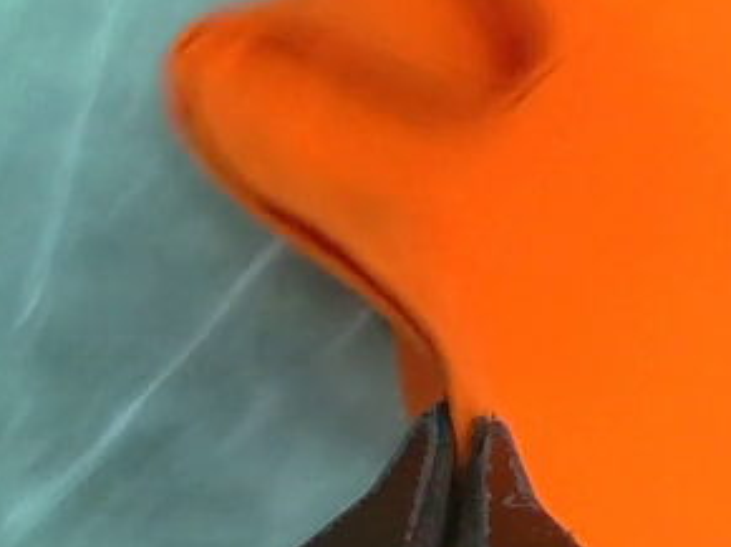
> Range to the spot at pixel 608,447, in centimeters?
29.6 cm
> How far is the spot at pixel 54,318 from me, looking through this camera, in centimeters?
23.0 cm
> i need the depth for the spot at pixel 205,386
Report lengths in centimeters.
24.6 cm
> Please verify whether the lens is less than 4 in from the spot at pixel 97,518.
nope
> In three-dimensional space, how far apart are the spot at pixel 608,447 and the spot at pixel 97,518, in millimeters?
148 mm
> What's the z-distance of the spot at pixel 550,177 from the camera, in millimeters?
264 mm
